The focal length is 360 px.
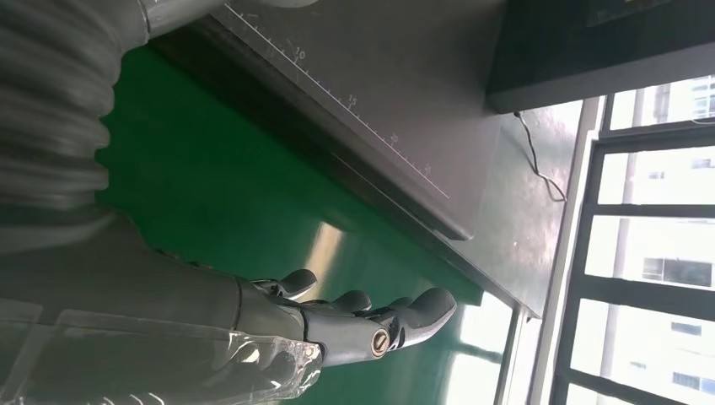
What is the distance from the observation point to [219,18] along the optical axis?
0.611 ft

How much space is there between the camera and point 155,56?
21.8 centimetres

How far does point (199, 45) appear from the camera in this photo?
199 millimetres

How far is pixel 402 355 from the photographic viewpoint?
0.398 meters

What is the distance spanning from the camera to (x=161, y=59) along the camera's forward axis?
0.220 m

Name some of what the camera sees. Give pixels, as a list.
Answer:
- thin black cable (535, 170)

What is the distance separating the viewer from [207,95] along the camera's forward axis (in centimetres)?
24.0

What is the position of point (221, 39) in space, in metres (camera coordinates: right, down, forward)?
(-0.072, -0.089, 0.192)

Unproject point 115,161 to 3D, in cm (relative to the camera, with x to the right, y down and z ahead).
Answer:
(-14.0, -2.7, 20.8)

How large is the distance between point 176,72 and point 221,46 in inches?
2.00

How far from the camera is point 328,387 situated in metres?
0.330

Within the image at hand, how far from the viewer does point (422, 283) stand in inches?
16.08
